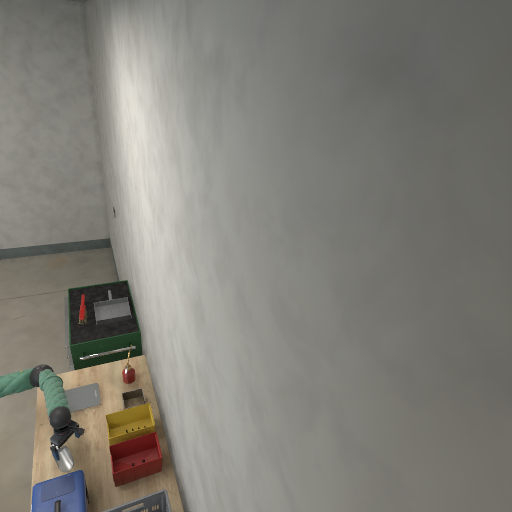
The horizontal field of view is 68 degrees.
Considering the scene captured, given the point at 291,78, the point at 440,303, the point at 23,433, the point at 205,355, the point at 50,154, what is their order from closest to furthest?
1. the point at 440,303
2. the point at 291,78
3. the point at 205,355
4. the point at 23,433
5. the point at 50,154

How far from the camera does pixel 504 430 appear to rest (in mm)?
261

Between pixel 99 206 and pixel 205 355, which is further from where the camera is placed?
pixel 99 206

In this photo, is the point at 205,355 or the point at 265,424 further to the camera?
the point at 205,355

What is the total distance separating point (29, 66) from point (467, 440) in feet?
16.833

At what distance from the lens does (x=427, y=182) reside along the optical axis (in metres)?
0.293

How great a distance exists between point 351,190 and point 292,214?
12.6 centimetres

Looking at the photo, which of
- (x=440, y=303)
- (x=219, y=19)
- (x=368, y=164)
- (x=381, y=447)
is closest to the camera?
(x=440, y=303)

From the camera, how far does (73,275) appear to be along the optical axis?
4.826 m

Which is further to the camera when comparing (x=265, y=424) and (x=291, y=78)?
(x=265, y=424)

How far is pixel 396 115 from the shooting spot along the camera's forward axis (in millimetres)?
313

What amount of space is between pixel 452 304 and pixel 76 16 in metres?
5.034

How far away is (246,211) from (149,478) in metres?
1.806

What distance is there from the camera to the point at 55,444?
1641 millimetres

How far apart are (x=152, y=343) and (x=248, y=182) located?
1780 mm

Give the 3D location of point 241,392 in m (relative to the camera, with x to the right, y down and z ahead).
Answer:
(-0.030, 0.285, 0.784)

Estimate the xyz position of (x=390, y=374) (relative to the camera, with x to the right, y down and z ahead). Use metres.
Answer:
(0.129, 0.113, 0.360)

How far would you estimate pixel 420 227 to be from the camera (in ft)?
1.001

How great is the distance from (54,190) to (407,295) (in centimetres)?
532.7

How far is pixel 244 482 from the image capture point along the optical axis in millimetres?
846

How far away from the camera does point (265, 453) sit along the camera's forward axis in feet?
2.295

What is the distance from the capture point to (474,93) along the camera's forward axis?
0.821ft

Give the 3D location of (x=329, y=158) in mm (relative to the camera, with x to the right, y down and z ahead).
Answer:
(79, -105, 405)
